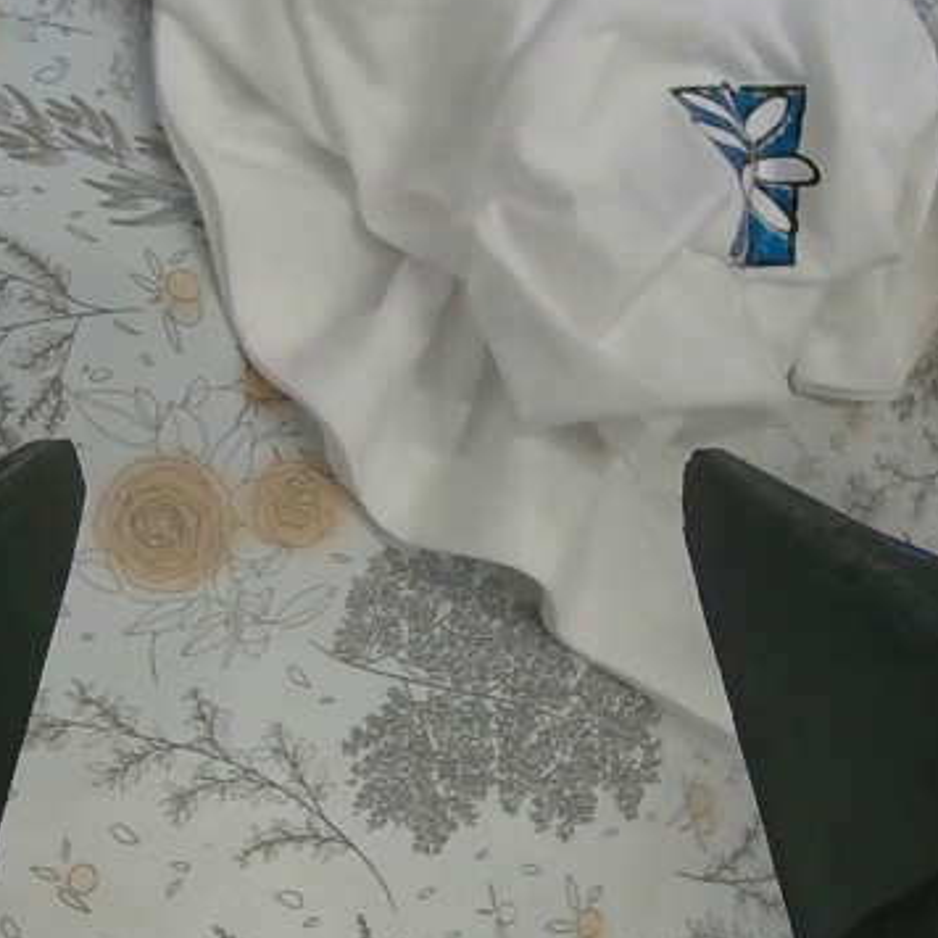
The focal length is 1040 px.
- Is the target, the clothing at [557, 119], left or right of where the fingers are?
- right
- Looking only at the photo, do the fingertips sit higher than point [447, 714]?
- yes
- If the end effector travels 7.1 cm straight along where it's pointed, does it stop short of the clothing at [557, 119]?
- yes
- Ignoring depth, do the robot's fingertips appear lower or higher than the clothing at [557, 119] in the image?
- lower
